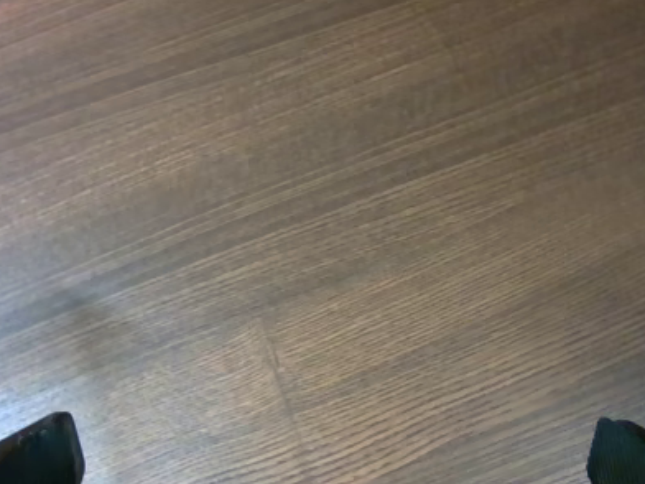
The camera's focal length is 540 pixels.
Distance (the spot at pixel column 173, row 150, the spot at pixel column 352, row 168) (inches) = 4.5
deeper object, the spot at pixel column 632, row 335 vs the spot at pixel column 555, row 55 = spot at pixel column 555, row 55
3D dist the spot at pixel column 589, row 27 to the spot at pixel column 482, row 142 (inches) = 4.3
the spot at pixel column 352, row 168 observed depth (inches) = 12.7
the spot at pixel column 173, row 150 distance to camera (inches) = 13.4
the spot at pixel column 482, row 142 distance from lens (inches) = 12.6
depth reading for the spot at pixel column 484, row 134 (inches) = 12.6
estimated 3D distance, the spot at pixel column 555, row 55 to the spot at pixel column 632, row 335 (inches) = 7.0
